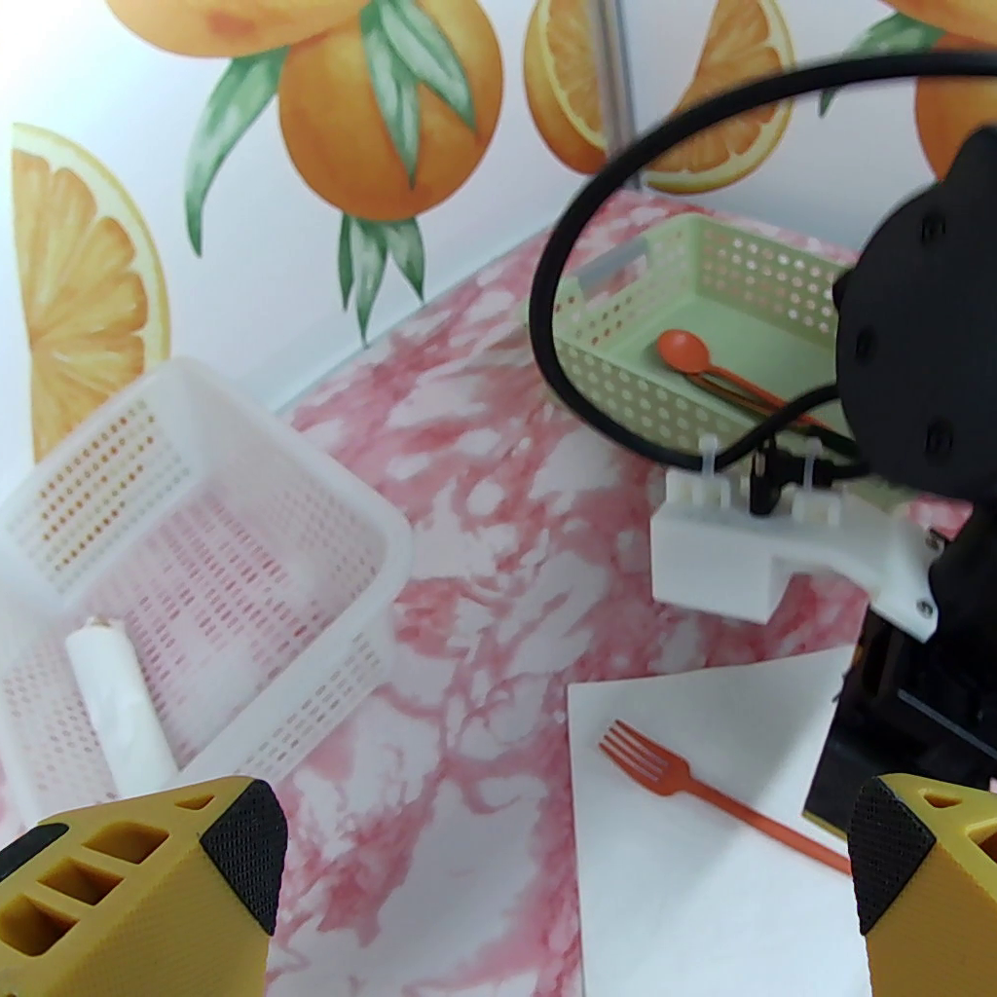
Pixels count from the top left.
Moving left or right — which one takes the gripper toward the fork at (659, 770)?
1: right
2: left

1

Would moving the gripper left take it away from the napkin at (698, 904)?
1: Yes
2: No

1

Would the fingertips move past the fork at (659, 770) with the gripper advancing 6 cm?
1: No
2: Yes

1

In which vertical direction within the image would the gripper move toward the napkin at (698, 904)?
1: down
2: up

1

